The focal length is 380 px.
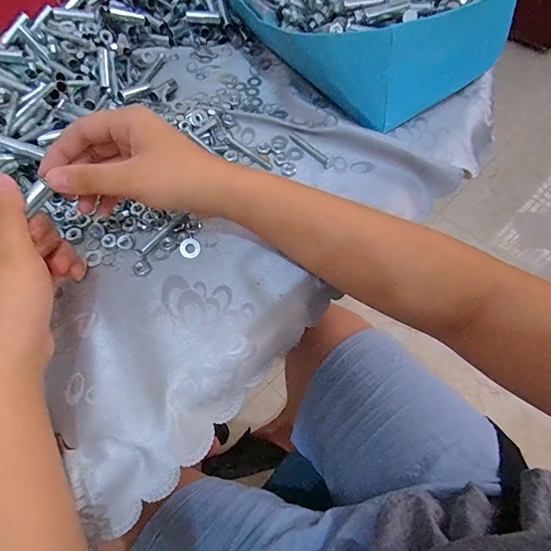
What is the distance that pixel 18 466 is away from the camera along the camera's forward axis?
0.198 meters

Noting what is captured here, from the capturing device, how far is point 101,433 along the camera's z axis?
252mm

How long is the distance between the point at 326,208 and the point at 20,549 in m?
0.257

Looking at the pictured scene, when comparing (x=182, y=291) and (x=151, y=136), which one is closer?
(x=151, y=136)

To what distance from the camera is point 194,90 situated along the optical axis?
412 mm

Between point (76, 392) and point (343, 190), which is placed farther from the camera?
point (343, 190)

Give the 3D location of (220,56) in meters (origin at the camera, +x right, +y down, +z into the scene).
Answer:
(-0.065, -0.257, 0.439)

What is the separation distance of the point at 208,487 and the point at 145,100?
436 mm

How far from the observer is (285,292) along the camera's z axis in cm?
30.3

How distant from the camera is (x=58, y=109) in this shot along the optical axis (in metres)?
0.363

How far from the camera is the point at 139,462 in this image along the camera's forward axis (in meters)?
0.251

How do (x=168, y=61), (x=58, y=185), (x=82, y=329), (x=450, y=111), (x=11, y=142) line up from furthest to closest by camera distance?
(x=168, y=61)
(x=450, y=111)
(x=11, y=142)
(x=82, y=329)
(x=58, y=185)

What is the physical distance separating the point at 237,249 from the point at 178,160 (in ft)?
0.311

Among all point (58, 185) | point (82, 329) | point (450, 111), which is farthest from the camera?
point (450, 111)

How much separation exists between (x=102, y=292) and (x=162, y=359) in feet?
0.257

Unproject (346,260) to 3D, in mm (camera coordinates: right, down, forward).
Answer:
(51, -11, 270)

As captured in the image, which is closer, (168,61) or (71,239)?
(71,239)

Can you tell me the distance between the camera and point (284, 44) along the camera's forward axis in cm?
38.8

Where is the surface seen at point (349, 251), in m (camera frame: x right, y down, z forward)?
(0.052, -0.017, 0.267)

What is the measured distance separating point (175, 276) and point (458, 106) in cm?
34.2

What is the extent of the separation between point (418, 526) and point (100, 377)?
29.7 cm

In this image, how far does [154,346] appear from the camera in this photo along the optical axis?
0.921 feet

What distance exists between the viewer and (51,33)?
0.394 meters
